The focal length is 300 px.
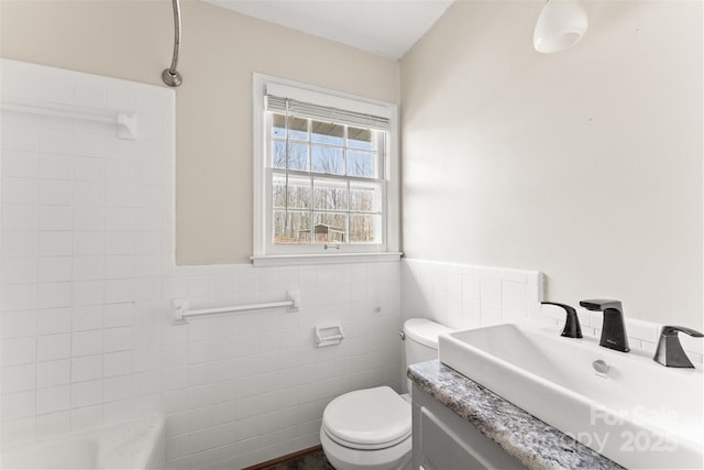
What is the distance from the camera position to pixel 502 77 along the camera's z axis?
1.33 metres

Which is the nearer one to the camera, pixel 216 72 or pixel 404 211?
pixel 216 72

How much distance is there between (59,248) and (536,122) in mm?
2088

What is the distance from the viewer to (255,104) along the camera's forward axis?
5.49ft

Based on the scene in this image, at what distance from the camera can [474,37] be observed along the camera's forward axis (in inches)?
58.3

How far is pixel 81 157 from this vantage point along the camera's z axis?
4.35 ft

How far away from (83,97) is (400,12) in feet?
5.44

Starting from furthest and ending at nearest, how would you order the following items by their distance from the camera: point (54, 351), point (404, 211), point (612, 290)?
point (404, 211)
point (54, 351)
point (612, 290)

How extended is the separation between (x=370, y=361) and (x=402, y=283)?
21.7 inches

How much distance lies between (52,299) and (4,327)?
0.18m

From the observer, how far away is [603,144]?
3.21 feet

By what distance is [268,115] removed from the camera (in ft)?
5.75

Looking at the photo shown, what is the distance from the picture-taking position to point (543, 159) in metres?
1.16

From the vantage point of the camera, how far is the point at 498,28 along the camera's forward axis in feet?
4.42

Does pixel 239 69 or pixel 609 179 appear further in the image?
pixel 239 69

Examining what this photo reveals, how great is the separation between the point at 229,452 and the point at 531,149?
6.79 ft

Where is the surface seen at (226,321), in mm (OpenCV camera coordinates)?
(-671, 463, 1572)

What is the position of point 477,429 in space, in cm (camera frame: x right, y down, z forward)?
(28, 43, 65)

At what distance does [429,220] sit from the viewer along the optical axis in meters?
1.78

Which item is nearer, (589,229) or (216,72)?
(589,229)

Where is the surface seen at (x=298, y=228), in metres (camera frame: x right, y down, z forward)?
(-0.33, -0.04, 1.81)

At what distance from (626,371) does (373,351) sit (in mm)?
1345

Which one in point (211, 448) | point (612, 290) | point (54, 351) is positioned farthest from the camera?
point (211, 448)
